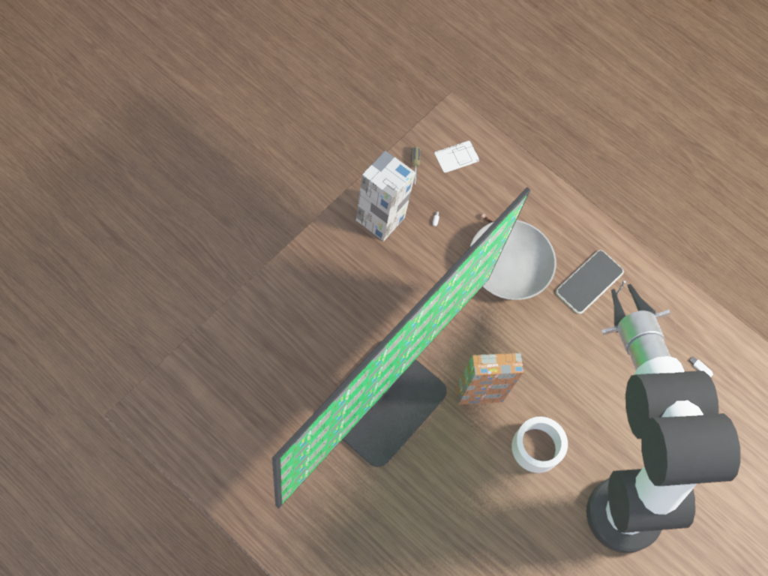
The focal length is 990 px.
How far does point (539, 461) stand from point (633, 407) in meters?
0.276

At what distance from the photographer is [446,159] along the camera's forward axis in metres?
2.177

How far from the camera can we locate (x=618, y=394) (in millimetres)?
2001

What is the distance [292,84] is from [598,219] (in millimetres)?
1337

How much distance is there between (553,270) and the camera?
2052 mm

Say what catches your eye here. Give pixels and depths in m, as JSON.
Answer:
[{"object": "monitor", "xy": [386, 367], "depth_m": 1.651}]

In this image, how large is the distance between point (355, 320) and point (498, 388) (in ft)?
1.081

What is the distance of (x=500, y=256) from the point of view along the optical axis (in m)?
2.093

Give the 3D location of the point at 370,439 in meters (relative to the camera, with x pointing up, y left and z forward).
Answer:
(-0.291, 0.027, 1.912)

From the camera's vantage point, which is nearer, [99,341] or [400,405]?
[400,405]

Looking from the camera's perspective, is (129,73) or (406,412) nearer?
(406,412)

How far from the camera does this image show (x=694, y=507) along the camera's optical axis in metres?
1.711

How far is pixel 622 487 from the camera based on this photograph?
1725 mm

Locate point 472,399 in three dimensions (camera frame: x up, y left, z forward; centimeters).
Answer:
(-21.7, -17.2, 193.5)

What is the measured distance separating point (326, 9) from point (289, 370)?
1.690 metres

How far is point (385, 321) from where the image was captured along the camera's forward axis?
2019 mm

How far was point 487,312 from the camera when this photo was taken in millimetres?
2046
